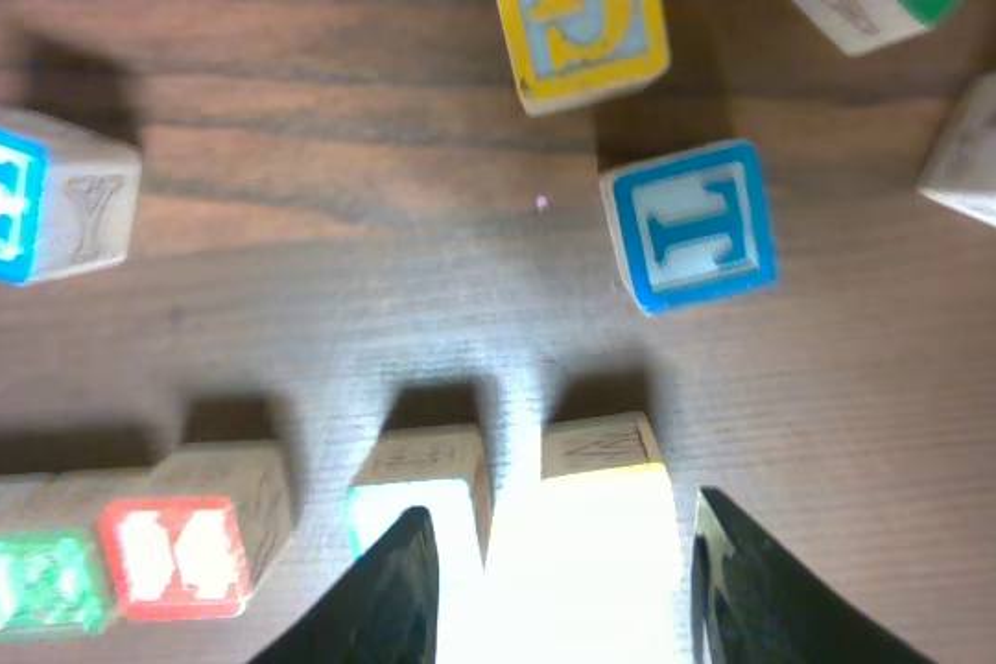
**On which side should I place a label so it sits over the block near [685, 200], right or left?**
Right.

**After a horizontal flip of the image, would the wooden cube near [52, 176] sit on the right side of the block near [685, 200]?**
Yes.

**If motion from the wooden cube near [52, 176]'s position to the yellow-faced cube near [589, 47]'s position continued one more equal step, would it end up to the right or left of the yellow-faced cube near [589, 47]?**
Right.

